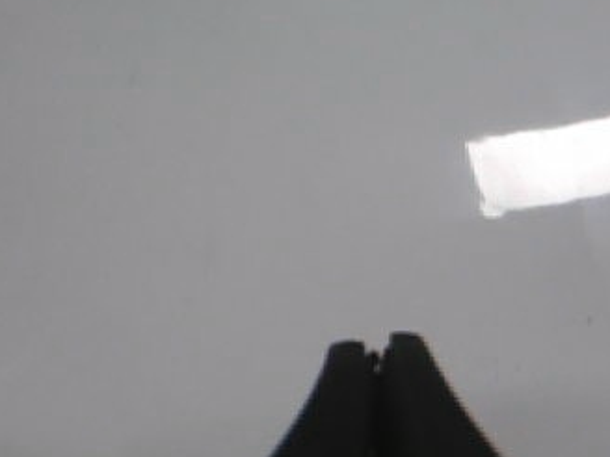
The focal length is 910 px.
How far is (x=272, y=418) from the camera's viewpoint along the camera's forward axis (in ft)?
0.828

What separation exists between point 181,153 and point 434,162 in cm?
8.1

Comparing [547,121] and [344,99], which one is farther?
[344,99]

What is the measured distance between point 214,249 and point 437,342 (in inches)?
2.83

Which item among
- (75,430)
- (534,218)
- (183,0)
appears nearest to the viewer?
(534,218)

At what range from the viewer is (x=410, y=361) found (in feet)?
0.349

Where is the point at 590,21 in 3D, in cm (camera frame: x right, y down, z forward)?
(8.3, -6.0, 25.5)

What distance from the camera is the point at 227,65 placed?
0.293 meters

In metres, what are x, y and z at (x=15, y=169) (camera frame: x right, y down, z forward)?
(-0.095, -0.020, 0.311)

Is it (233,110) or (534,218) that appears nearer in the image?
(534,218)

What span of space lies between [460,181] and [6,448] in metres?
0.150

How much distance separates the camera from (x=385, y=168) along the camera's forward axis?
0.861 feet

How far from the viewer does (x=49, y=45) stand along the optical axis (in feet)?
1.068

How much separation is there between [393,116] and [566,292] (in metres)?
0.073

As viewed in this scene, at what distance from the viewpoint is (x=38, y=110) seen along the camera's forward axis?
317 millimetres

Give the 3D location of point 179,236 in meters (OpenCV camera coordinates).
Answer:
(-0.037, 0.002, 0.277)

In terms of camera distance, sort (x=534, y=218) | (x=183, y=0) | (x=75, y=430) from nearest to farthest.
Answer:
(x=534, y=218) → (x=75, y=430) → (x=183, y=0)

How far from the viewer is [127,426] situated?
0.868ft

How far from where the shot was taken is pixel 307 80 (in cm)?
28.2

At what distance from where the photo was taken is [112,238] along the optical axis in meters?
0.286

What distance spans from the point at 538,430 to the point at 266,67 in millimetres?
138

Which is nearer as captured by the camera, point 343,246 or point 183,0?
point 343,246

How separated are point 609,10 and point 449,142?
6.0 centimetres
